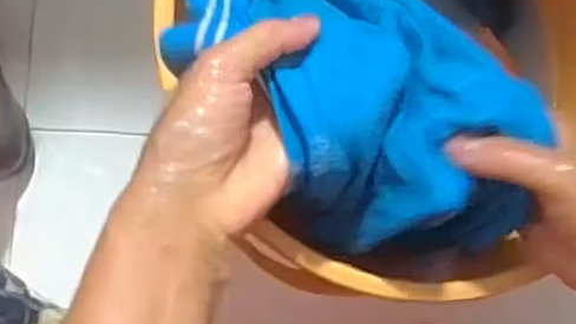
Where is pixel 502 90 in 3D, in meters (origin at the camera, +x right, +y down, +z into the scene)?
(0.104, -0.035, 0.350)

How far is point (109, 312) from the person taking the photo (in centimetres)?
31.0

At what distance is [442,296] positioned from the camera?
42.6cm

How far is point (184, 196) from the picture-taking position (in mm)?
319

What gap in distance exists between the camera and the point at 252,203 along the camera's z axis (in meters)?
0.336

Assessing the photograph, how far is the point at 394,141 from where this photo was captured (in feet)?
1.206

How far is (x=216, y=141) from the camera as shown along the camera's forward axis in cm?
32.5

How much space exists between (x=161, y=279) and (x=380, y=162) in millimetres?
126

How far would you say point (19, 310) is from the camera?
14.94 inches

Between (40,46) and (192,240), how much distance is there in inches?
18.21

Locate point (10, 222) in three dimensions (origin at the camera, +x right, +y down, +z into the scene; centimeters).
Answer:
(-24.2, 5.0, 69.6)

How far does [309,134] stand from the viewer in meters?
0.349

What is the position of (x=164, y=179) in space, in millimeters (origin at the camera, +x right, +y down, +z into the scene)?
(-50, 6, 317)

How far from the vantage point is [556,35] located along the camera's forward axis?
1.847ft
